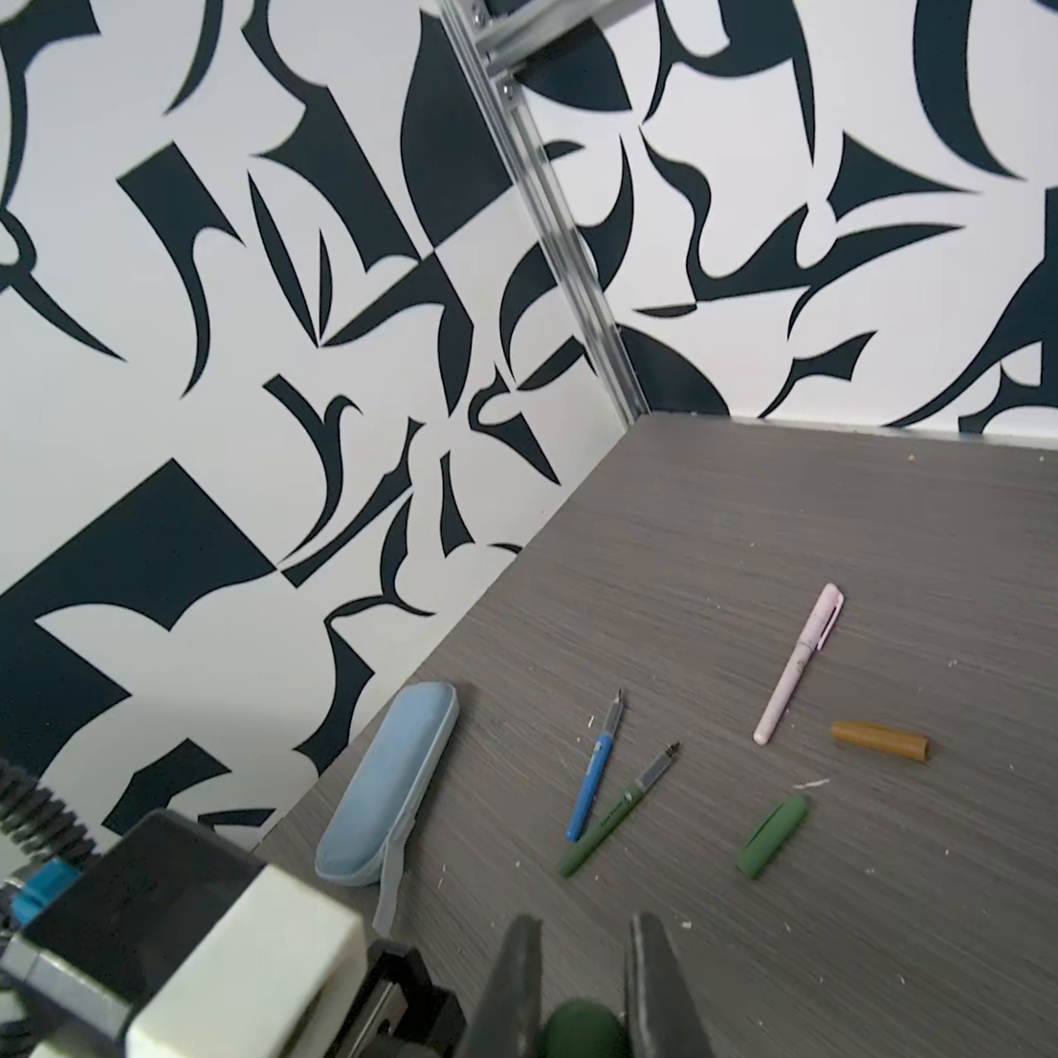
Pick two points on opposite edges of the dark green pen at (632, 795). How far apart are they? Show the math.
True size: about 12.1 cm
Edge pixels: (561, 873), (680, 744)
Size in the image = sqrt((680 - 561)^2 + (873 - 744)^2) = 176 px
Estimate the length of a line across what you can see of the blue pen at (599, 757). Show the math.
True size: about 11.9 cm
Edge pixels: (572, 841), (621, 691)
Size in the image = sqrt((621 - 572)^2 + (841 - 691)^2) = 158 px
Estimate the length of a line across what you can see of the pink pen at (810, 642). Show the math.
True size: about 13.3 cm
Edge pixels: (762, 744), (837, 588)
Size in the image = sqrt((837 - 762)^2 + (744 - 588)^2) = 173 px
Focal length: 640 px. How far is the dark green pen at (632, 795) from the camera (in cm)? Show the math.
Depth = focal length * true size / size in the image = 640 * 12.1 / 176 = 44.0 cm
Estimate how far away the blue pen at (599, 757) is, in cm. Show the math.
Depth = focal length * true size / size in the image = 640 * 11.9 / 158 = 48.2 cm
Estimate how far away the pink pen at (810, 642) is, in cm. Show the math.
Depth = focal length * true size / size in the image = 640 * 13.3 / 173 = 49.2 cm
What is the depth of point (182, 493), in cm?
58.6
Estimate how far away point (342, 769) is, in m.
0.646
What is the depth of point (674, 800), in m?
0.459
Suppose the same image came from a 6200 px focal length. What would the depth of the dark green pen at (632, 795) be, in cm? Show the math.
Depth = focal length * true size / size in the image = 6200 * 12.1 / 176 = 426.2 cm
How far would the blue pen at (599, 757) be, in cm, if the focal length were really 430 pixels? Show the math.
Depth = focal length * true size / size in the image = 430 * 11.9 / 158 = 32.4 cm
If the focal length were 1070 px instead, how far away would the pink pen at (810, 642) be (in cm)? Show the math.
Depth = focal length * true size / size in the image = 1070 * 13.3 / 173 = 82.3 cm
